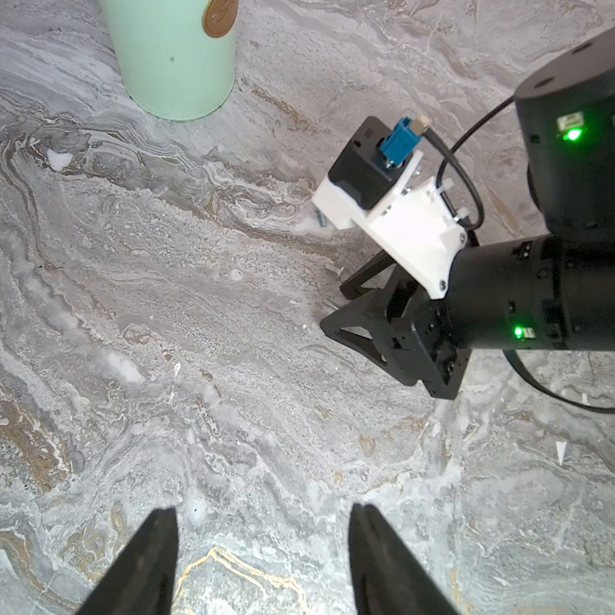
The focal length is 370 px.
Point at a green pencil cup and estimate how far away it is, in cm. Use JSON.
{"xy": [167, 12], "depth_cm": 24.5}
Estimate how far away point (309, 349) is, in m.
0.304
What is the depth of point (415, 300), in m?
0.209
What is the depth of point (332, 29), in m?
0.372
